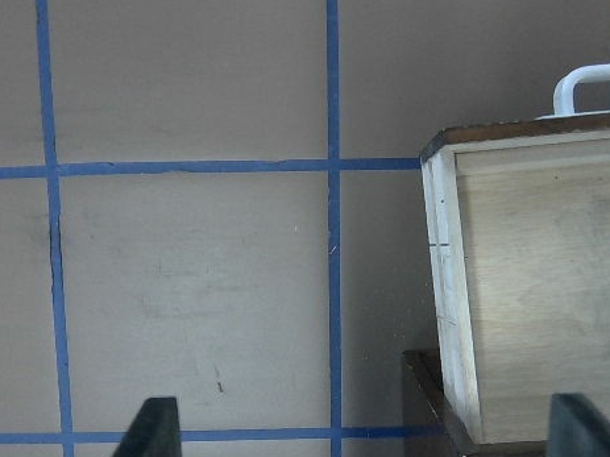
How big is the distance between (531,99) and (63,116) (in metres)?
0.392

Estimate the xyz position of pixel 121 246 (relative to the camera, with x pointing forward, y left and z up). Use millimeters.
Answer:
(530, 156, -16)

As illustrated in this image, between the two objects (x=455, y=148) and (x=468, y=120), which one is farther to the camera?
(x=468, y=120)

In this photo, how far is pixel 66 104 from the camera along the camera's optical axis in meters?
0.523

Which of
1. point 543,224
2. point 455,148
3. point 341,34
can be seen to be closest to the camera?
point 455,148

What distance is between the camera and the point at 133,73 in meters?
0.521

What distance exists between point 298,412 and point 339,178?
0.208 metres

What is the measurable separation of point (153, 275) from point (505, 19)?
366 mm

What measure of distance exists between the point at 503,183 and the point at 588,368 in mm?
136

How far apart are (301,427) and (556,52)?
1.274ft

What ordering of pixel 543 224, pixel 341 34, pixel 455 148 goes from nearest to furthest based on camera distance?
1. pixel 455 148
2. pixel 543 224
3. pixel 341 34

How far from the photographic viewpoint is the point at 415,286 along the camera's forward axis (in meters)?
0.529

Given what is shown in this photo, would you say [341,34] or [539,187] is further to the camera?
[341,34]

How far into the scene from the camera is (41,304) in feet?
1.753

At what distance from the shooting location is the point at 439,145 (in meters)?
0.360

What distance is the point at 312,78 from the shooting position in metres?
0.519

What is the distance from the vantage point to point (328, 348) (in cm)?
53.3

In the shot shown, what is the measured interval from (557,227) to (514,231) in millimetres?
29

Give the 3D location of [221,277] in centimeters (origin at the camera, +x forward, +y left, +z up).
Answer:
(53.1, 7.1, -4.2)

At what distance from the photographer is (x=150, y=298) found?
0.533 meters

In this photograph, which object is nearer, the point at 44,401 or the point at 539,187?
the point at 539,187

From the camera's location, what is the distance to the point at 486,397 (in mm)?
404

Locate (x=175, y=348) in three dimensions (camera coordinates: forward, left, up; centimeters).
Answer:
(53.5, 11.2, -10.4)
